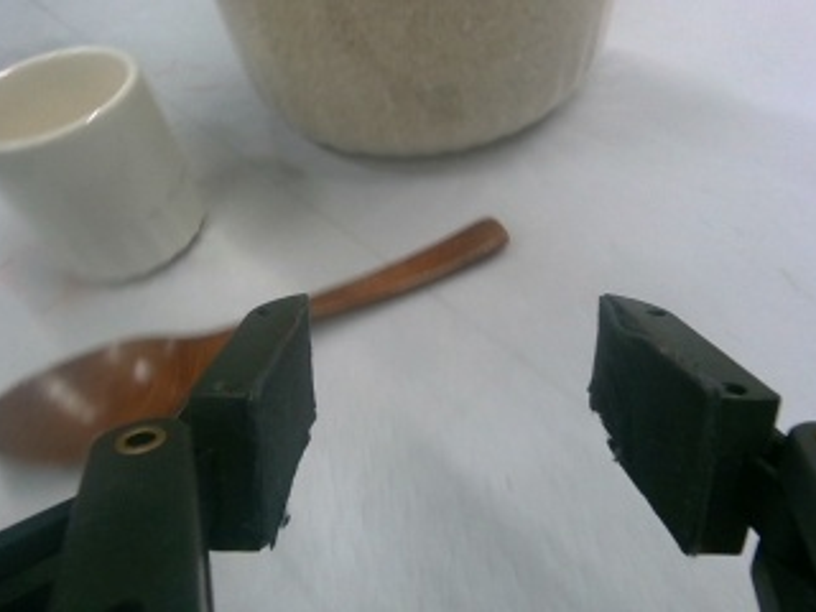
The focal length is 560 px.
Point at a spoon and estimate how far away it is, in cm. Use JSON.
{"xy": [184, 363], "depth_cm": 17.9}
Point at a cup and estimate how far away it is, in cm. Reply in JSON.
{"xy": [82, 159], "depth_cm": 17.7}
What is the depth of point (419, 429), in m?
0.17
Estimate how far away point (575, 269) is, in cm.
19.9
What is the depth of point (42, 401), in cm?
17.1
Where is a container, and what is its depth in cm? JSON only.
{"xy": [414, 70], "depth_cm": 19.4}
